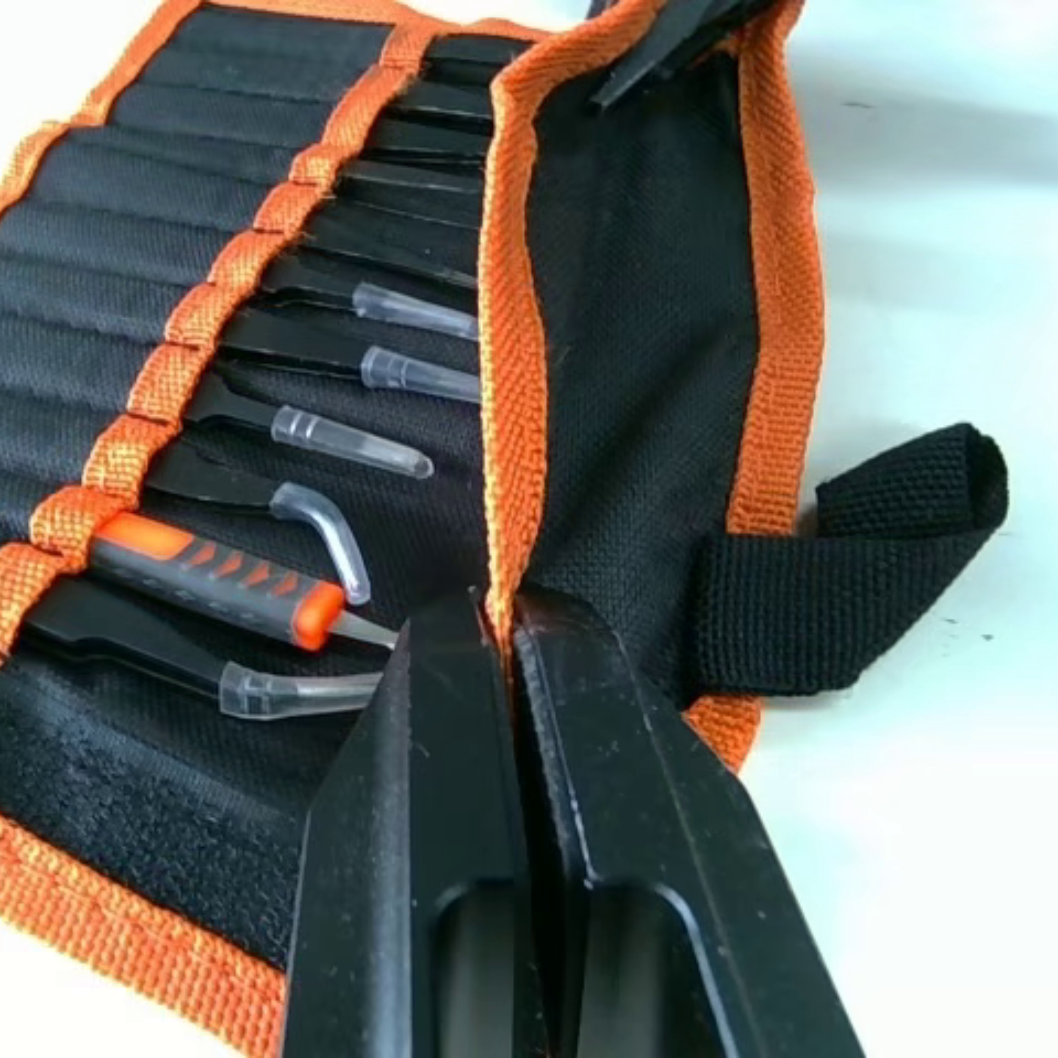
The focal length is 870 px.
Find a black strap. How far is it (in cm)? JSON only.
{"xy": [849, 549], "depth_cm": 11.2}
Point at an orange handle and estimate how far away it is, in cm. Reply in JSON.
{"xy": [219, 576], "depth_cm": 11.9}
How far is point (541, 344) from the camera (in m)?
0.121
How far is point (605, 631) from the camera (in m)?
0.082
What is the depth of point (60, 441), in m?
0.136
